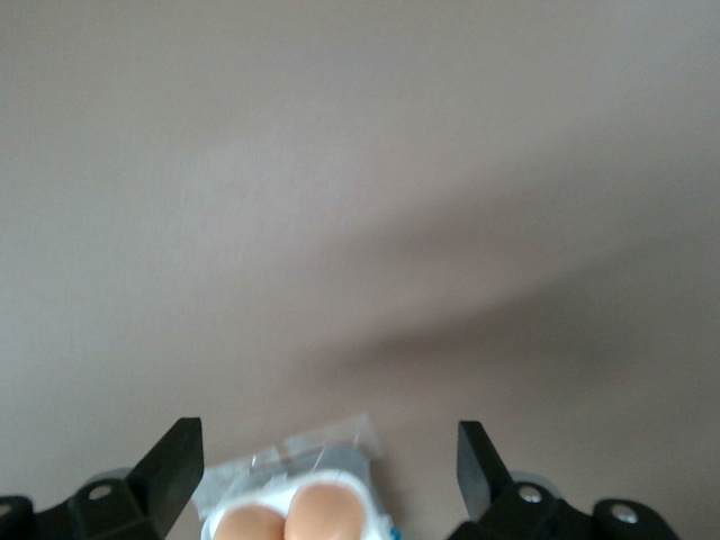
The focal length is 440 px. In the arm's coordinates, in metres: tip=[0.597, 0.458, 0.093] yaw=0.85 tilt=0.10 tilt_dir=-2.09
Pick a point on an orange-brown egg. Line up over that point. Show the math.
Orange-brown egg: at (326, 511)
Going straight down, the gripper lands at: (359, 349)
Gap right in the image ≈ -0.015 m
Gap up in the image ≈ -0.078 m
Image right, in the arm's axes = (cos(yaw), sin(yaw)) = (cos(0.85), sin(0.85)) = (0.660, 0.751)
Image up, in the arm's axes = (-sin(yaw), cos(yaw)) = (-0.751, 0.660)
Move = gap right × image right + gap up × image up = -0.015 × (0.660, 0.751) + (-0.078) × (-0.751, 0.660) = (0.049, -0.063) m
Target = tip + move = (0.597, 0.458) + (0.049, -0.063) = (0.646, 0.395) m
Distance to move = √(0.049² + (-0.063)²) = 0.080 m
Lined up before moving (within 0.02 m)? 0.080 ≥ 0.02, so no
